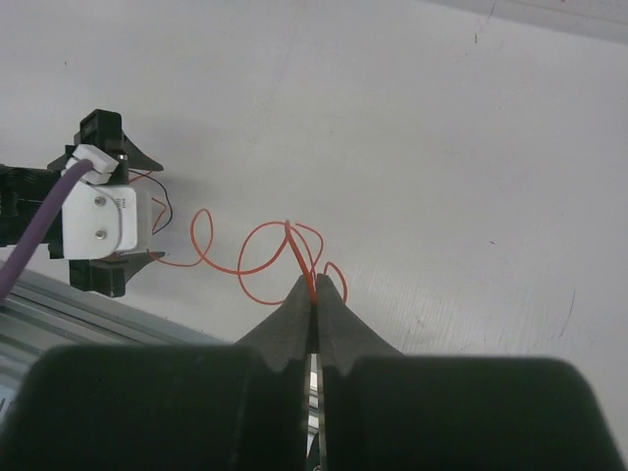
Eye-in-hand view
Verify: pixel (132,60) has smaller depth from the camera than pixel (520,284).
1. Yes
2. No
2. No
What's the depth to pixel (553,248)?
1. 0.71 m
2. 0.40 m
2. 0.40 m
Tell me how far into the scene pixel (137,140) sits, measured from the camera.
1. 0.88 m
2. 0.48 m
2. 0.48 m
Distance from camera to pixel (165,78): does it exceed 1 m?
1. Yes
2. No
2. No
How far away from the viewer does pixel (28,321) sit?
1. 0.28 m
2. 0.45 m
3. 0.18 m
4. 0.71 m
2. 0.45 m
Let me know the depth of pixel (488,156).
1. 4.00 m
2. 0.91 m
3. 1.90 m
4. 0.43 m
4. 0.43 m
